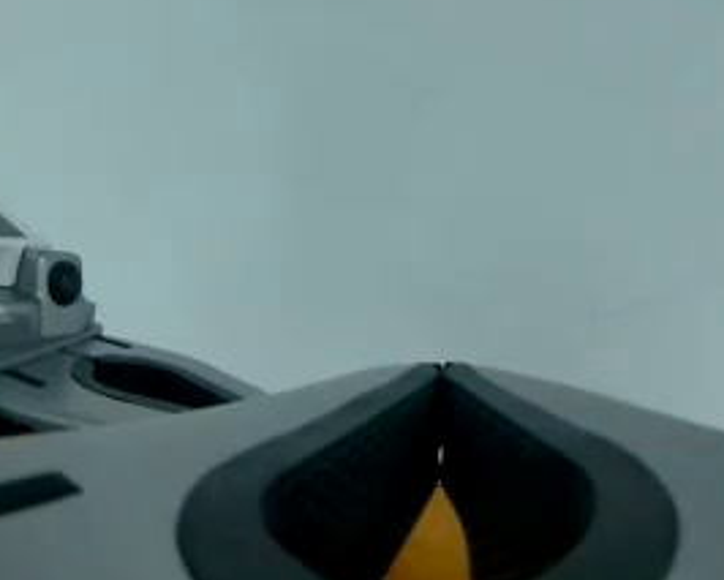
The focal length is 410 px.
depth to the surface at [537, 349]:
72.3 cm
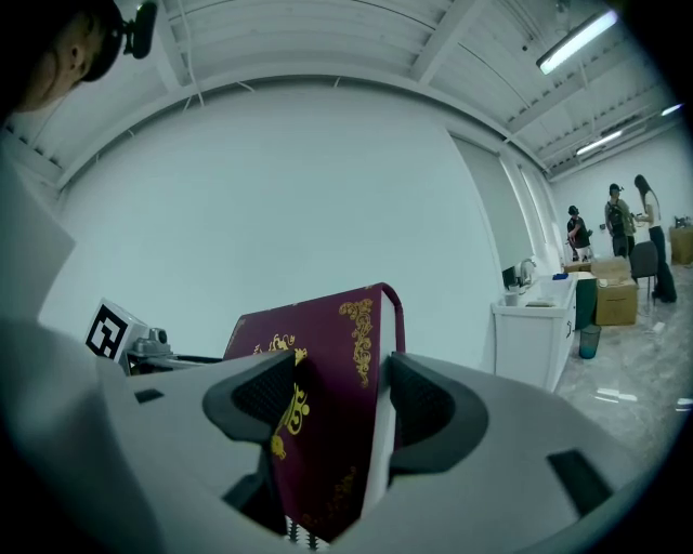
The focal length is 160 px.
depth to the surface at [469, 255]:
91.4 cm
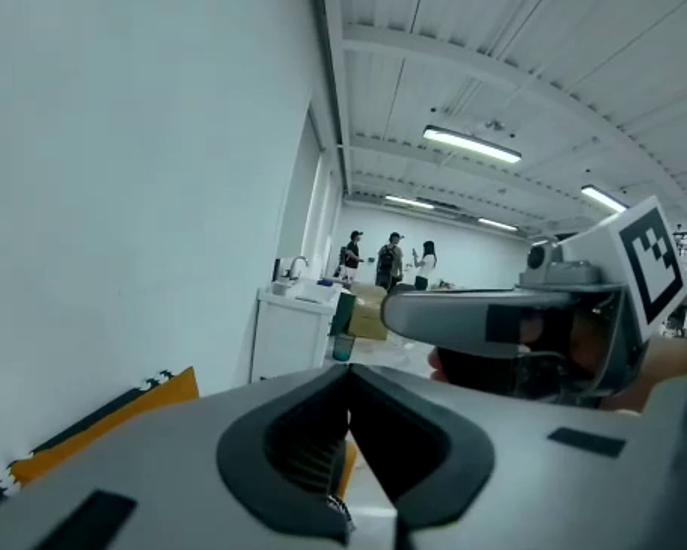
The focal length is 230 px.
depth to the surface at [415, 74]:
155.9 cm
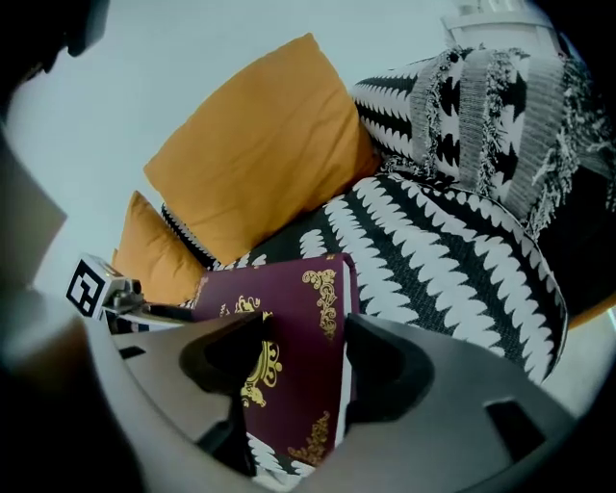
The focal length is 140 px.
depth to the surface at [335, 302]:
9.3 cm
